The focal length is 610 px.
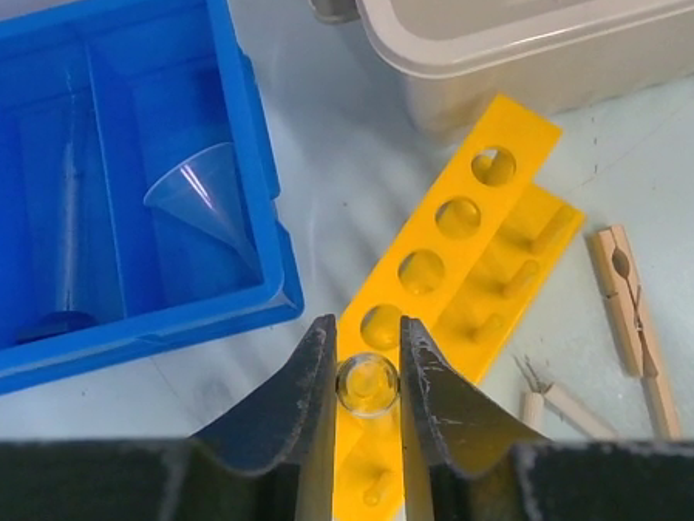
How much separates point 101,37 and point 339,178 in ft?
0.55

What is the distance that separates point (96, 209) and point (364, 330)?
0.722ft

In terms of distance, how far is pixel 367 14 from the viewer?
0.26 m

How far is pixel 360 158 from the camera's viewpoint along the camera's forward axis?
0.40 meters

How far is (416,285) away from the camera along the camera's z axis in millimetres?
288

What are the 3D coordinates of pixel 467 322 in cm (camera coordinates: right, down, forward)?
(7.1, 3.7, 35.3)

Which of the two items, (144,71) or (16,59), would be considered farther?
(144,71)

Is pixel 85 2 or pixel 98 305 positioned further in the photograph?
pixel 98 305

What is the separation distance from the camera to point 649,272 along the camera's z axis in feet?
1.18

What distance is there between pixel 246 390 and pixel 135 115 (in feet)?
0.66

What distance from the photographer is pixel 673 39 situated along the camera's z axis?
298 mm

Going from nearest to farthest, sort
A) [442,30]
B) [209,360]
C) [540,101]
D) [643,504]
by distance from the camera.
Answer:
[643,504] < [540,101] < [209,360] < [442,30]

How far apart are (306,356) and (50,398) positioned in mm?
320

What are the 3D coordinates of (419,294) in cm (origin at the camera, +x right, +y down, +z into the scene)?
(3.4, 1.6, 28.3)

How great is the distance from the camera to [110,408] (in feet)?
1.26

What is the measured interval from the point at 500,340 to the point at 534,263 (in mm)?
50

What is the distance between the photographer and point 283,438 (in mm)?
88

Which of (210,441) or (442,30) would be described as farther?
(442,30)

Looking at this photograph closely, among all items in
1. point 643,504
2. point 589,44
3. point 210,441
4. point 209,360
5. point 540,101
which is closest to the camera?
point 643,504

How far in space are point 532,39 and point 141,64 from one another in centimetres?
26.4

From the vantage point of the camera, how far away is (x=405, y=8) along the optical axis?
42.3 cm

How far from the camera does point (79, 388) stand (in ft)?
1.28

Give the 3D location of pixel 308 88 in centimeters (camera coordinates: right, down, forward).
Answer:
(-2.6, -11.9, 42.1)
